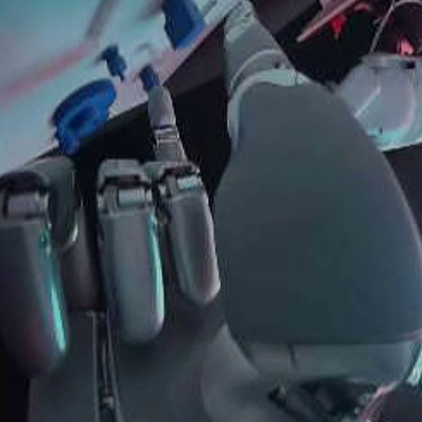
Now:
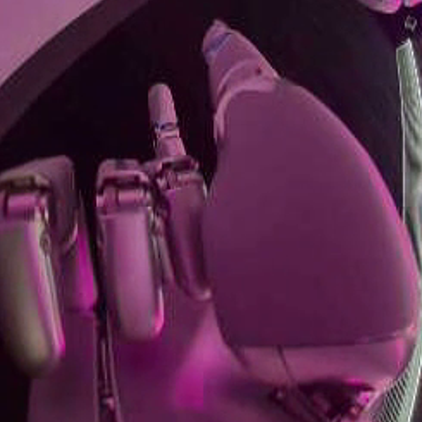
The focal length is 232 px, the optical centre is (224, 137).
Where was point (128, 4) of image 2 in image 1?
hidden
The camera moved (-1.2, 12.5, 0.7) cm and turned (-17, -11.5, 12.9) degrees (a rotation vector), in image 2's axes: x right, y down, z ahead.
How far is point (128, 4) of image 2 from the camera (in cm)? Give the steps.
Match in image 1: hidden, so can't triangulate
Estimated depth ≈ 32.0 cm
